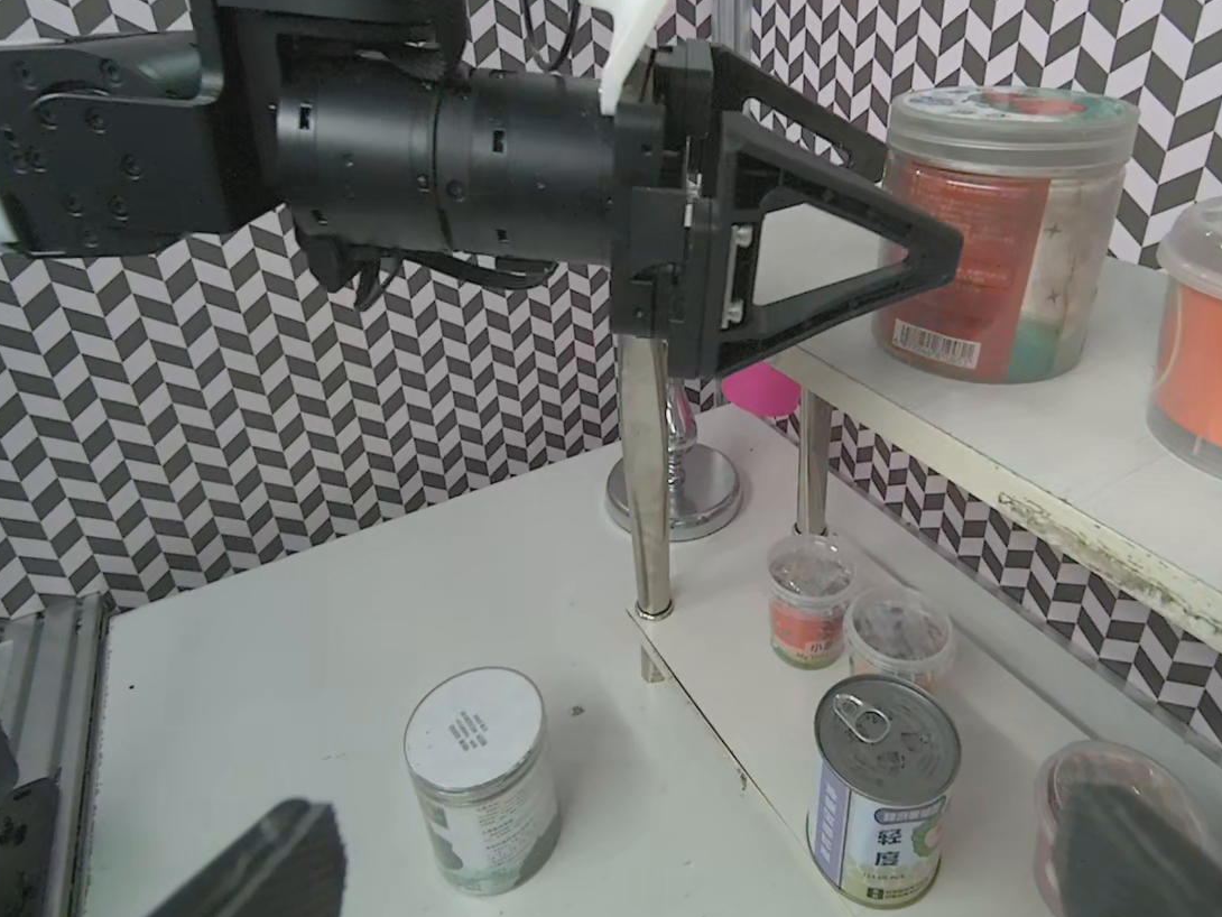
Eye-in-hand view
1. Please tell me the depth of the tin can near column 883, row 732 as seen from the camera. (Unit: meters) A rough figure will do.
0.39 meters
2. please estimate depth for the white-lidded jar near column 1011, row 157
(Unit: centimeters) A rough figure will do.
24 centimeters
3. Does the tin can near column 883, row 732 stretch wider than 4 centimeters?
yes
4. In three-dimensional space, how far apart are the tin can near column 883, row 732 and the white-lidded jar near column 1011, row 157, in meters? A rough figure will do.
0.28 meters
